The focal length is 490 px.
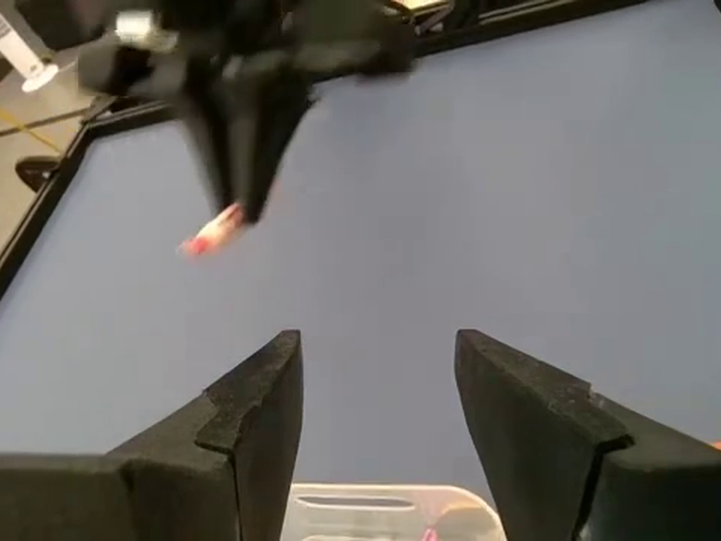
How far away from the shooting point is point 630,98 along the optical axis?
40.7 cm

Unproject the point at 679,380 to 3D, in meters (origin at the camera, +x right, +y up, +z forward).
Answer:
(0.173, -0.060, 0.272)

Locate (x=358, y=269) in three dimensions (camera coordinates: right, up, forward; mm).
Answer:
(-2, 0, 384)

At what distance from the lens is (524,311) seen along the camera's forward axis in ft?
1.056

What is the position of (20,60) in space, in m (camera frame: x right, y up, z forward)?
(-2.381, 1.466, 3.265)

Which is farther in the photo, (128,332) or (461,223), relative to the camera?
(128,332)

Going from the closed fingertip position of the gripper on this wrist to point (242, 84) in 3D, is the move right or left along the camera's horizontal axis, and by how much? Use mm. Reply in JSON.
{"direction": "left", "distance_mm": 59}

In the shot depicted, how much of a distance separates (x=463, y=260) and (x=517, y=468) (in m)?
0.287

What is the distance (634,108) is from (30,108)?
3.743 meters

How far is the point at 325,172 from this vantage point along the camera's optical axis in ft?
1.530

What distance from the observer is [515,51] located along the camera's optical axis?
488mm

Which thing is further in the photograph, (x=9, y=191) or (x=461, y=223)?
(x=9, y=191)

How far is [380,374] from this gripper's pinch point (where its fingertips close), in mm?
221

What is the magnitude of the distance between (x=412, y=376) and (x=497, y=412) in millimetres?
236

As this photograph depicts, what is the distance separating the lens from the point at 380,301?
1.181 feet

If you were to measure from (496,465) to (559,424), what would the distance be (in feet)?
0.078

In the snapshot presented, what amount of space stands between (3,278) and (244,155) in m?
0.442

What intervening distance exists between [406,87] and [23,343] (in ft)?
1.507

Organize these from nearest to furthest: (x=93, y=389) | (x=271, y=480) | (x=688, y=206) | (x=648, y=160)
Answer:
1. (x=271, y=480)
2. (x=688, y=206)
3. (x=648, y=160)
4. (x=93, y=389)

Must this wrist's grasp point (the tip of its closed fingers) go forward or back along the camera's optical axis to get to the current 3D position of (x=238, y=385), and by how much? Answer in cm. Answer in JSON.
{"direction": "back", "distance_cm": 3.4}

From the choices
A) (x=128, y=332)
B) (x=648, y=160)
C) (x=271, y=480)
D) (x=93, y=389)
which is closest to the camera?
(x=271, y=480)

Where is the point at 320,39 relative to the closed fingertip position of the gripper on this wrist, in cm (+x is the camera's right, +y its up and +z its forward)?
(-2.1, 11.6, 9.2)

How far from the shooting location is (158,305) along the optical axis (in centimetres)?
42.7

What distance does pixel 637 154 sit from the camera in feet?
1.217

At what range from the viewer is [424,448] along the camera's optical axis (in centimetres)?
28.8

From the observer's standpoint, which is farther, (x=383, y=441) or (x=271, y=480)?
(x=383, y=441)

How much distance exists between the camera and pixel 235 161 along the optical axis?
24.7cm
